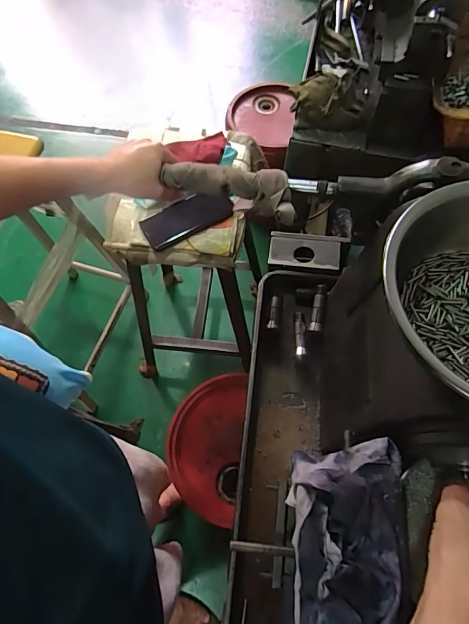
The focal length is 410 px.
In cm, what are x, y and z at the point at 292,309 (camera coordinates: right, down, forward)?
(9.1, -0.4, 65.3)

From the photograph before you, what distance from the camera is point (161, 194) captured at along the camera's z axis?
1.640 feet

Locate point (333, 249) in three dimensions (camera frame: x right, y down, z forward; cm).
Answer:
(15.8, -10.0, 65.8)

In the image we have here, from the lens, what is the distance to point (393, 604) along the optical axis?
0.936 feet

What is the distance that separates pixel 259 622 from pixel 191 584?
0.70 m

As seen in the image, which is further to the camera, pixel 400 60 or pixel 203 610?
pixel 203 610

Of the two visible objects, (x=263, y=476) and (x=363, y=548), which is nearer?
(x=363, y=548)

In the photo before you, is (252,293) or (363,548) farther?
(252,293)

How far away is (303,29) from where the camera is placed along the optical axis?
77.79 inches

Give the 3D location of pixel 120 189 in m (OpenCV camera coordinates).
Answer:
(-0.129, -0.139, 0.467)

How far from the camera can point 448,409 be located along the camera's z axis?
0.32 meters

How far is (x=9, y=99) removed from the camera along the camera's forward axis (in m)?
2.02

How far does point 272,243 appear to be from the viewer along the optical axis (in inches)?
26.25

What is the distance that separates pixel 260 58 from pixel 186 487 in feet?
6.70

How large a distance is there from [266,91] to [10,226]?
103.5cm

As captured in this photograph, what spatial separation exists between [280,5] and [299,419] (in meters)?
2.50

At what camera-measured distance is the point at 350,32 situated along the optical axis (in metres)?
0.98

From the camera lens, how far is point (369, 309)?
1.480ft

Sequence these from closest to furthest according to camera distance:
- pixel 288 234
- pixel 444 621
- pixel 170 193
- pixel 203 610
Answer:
1. pixel 444 621
2. pixel 170 193
3. pixel 288 234
4. pixel 203 610

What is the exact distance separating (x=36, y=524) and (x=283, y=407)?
1.265 feet

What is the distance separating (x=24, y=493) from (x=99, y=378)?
107.8 cm

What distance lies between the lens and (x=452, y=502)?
288 millimetres

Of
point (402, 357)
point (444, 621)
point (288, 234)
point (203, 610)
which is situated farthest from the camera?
point (203, 610)
